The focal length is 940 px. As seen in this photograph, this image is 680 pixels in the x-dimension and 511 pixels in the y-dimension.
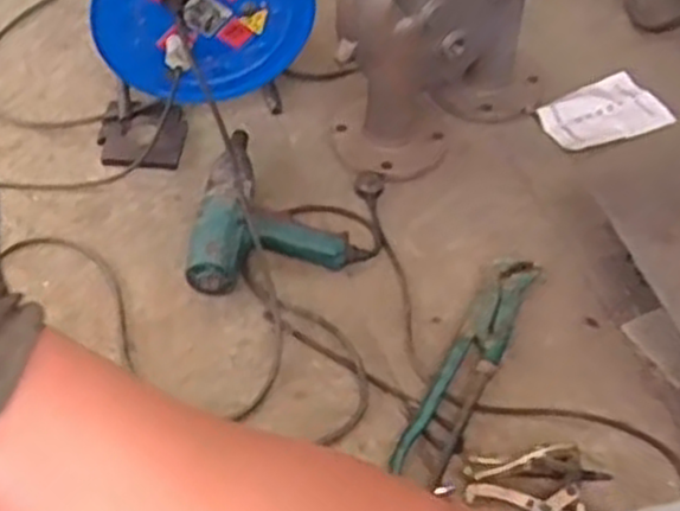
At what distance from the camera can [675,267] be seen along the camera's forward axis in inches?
44.74

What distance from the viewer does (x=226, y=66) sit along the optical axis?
4.312ft

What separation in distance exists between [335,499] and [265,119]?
106.9 cm

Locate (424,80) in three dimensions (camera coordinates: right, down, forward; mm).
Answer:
(121, -251, 1357)

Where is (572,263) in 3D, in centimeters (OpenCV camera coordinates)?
(30.8, 1.1, 128.3)

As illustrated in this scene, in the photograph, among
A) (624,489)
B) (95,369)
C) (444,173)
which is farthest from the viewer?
(444,173)

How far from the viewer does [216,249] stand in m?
1.180

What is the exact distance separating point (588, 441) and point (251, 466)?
0.815 m

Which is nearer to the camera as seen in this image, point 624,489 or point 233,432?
point 233,432

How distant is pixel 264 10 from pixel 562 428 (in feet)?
2.169

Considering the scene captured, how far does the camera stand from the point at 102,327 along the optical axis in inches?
45.98

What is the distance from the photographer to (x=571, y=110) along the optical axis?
1.470 m

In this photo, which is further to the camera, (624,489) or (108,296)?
(108,296)

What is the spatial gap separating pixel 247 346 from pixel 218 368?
0.044 meters

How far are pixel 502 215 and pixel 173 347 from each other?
19.33 inches

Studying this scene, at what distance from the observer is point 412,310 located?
121.9 centimetres

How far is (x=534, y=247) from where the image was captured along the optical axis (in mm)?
1292

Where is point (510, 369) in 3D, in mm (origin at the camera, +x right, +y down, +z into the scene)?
(204, 137, 1162)

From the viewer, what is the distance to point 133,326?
46.13 inches

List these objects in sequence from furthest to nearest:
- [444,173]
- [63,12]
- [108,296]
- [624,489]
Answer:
[63,12] > [444,173] > [108,296] > [624,489]

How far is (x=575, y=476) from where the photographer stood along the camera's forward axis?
1051mm

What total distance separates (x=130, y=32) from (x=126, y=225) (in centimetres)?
26.3

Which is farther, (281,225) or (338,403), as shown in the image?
(281,225)
